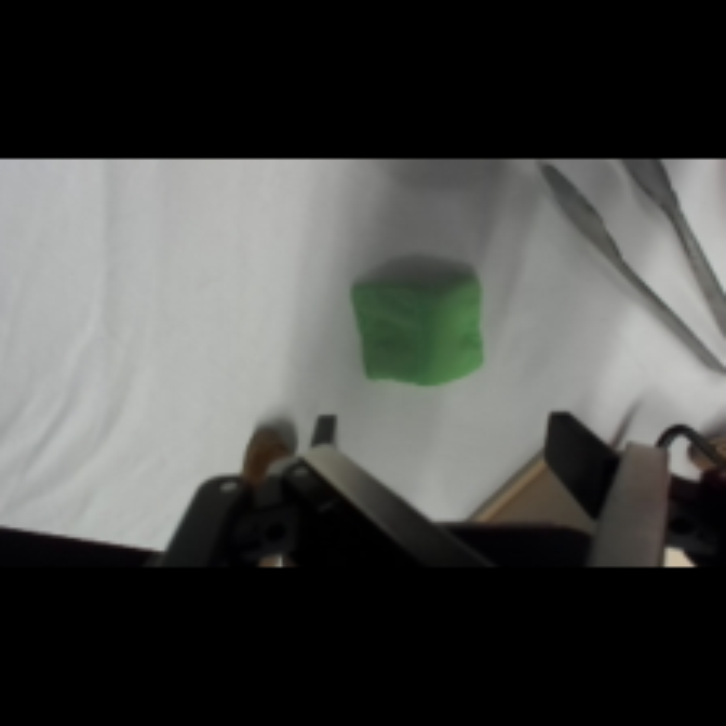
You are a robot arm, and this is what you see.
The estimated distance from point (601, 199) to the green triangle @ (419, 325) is 0.165 m.
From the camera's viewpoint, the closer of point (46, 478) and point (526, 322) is point (526, 322).
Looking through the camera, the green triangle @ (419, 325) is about 0.281 m away.
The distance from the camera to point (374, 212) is 0.297 m.
